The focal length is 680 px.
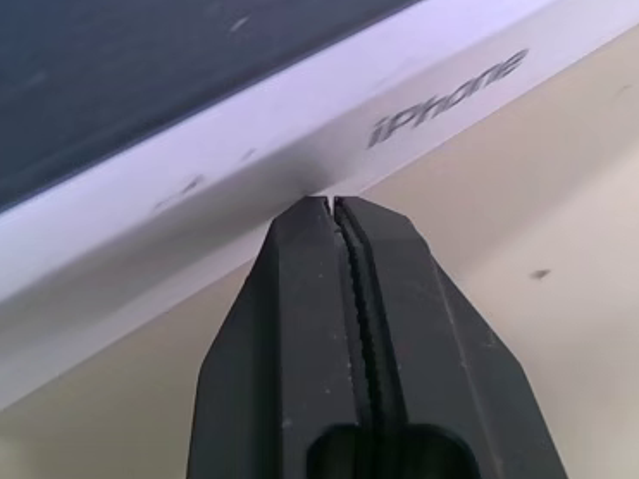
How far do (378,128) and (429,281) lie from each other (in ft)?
0.106

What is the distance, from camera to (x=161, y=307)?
4.23 inches

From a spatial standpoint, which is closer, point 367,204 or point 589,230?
point 367,204

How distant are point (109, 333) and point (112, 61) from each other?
4.2cm

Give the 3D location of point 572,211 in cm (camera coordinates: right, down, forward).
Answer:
(5.0, -0.6, 13.8)

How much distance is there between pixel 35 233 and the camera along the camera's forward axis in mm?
72

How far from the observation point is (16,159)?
0.244ft

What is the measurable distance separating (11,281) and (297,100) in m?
0.039

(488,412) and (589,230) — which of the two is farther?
(589,230)

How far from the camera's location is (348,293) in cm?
7.5

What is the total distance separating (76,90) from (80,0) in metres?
0.014

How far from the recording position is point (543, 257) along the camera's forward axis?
134 mm

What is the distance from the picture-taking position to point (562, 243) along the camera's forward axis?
136 millimetres

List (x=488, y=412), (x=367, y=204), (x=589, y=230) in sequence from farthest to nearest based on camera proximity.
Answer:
(x=589, y=230), (x=367, y=204), (x=488, y=412)

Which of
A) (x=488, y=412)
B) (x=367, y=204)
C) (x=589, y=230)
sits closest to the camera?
(x=488, y=412)

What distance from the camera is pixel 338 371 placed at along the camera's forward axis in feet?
0.209

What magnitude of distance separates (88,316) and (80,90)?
3.3 cm

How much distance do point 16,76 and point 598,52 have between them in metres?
0.126

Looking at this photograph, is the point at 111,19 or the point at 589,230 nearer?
the point at 111,19

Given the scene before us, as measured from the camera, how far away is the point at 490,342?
71 mm

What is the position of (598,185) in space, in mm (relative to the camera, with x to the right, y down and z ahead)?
(56, -11, 141)

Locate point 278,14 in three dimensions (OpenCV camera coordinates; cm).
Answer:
(-0.5, -3.0, 8.7)

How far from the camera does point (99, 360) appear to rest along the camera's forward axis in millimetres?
113
